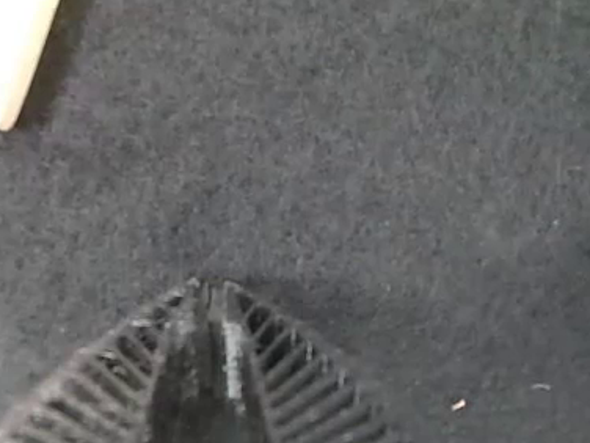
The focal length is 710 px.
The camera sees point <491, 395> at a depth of 131 millimetres.
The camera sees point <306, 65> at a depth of 125 millimetres.
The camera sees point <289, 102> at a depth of 125 millimetres.
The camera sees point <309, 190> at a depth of 126 millimetres.
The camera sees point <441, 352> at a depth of 130 millimetres.
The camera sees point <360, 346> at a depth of 128 millimetres.
